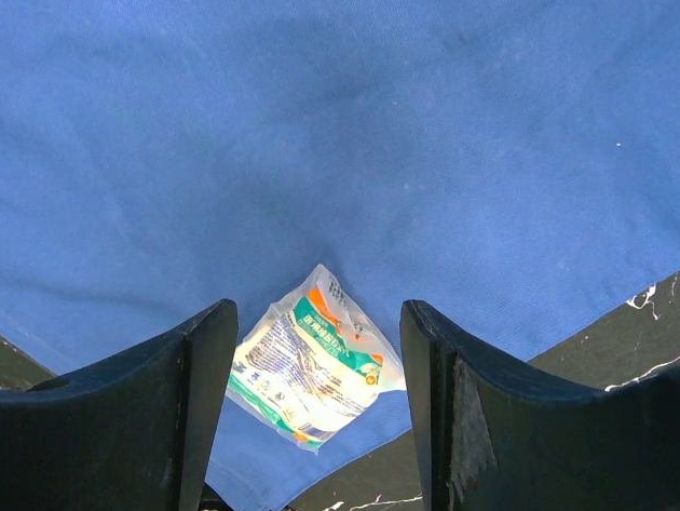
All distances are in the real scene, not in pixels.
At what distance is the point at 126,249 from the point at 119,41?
0.334 ft

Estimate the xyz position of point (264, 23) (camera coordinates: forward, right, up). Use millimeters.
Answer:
(176, -31, 96)

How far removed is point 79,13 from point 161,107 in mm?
47

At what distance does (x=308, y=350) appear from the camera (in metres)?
0.224

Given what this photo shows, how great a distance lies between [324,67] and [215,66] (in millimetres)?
48

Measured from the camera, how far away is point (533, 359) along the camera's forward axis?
25.2 centimetres

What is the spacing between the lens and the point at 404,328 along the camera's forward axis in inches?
5.60

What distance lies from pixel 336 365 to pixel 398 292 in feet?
0.169

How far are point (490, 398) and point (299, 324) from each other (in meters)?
0.159

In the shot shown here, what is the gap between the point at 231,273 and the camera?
0.755ft

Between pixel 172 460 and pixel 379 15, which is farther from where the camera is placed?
pixel 379 15

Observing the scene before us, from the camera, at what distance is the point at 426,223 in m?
0.210

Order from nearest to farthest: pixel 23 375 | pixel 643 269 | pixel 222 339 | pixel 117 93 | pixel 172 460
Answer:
pixel 172 460, pixel 222 339, pixel 117 93, pixel 643 269, pixel 23 375

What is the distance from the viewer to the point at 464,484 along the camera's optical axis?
0.080 meters

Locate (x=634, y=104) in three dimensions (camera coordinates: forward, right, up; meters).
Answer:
(0.180, 0.126, 0.065)

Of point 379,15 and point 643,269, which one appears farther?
point 643,269

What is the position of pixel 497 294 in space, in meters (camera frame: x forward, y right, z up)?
(0.224, 0.083, -0.021)

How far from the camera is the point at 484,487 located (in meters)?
0.072

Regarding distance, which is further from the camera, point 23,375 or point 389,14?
point 23,375

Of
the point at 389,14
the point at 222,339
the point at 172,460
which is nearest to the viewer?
the point at 172,460

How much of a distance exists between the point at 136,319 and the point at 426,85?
0.204 meters

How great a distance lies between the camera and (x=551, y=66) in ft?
0.576

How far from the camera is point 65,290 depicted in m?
0.244
